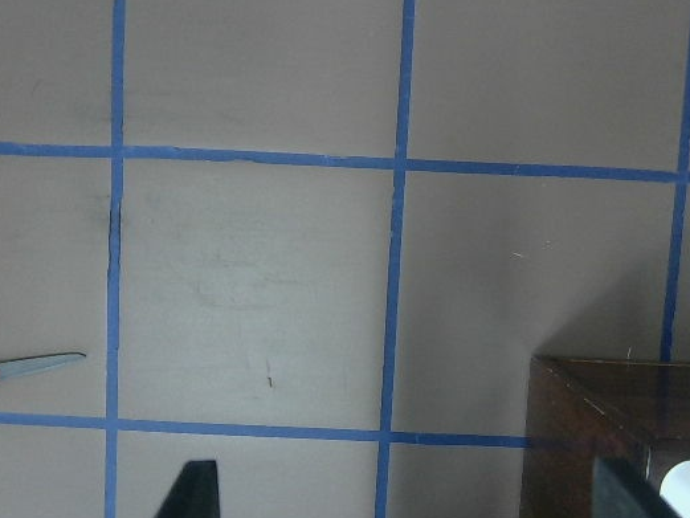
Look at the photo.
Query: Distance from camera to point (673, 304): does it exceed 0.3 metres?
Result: Yes.
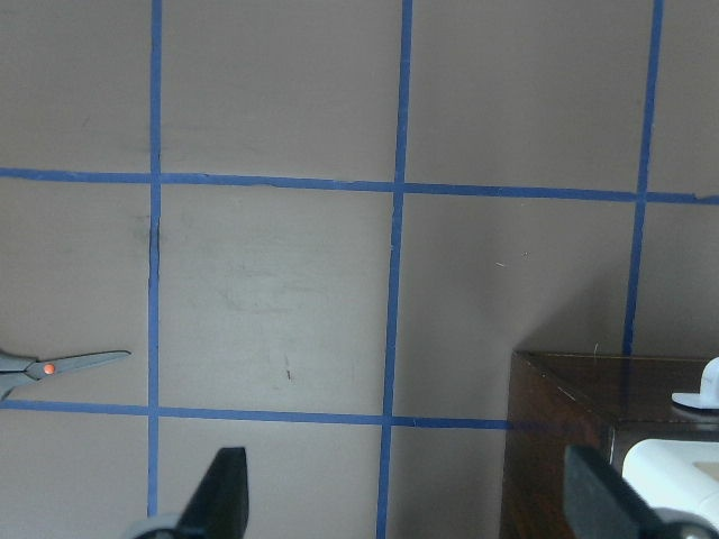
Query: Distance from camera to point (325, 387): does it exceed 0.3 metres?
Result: Yes.
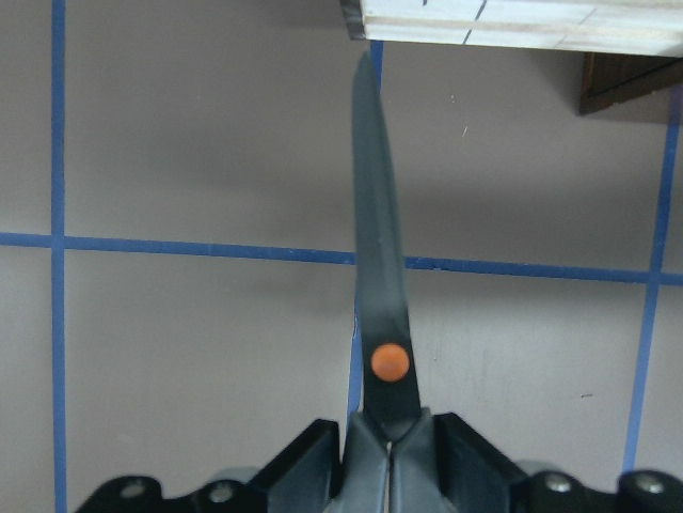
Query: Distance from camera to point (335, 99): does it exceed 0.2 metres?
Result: Yes.
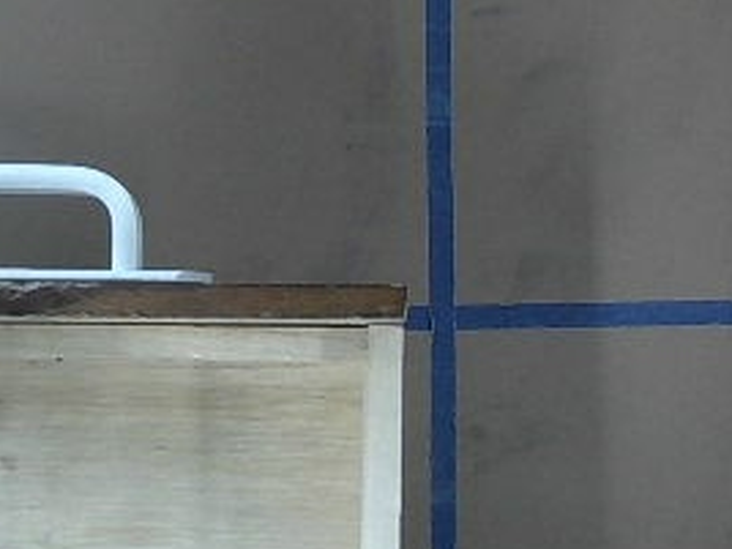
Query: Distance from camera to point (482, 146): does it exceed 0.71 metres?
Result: No.
